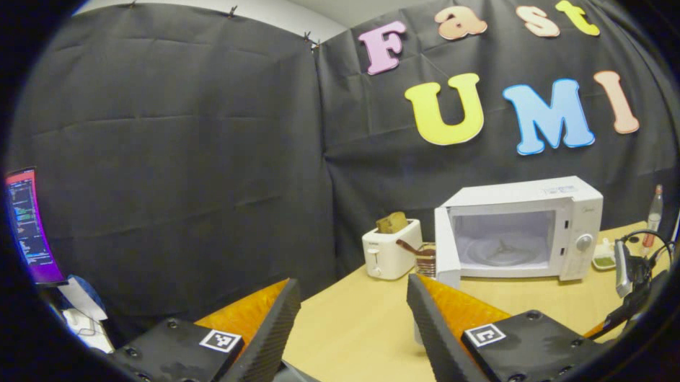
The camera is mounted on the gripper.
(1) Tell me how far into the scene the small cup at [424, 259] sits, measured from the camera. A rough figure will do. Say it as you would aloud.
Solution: Sixty-five centimetres
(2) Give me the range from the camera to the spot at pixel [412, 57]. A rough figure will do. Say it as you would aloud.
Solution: Ninety-five centimetres
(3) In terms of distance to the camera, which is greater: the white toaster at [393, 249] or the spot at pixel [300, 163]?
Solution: The spot at pixel [300, 163]
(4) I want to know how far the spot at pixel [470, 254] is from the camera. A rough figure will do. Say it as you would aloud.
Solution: Sixty-six centimetres
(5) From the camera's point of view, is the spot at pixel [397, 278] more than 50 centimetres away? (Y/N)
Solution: Y
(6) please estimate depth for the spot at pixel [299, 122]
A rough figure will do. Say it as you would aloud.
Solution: One hundred eleven centimetres
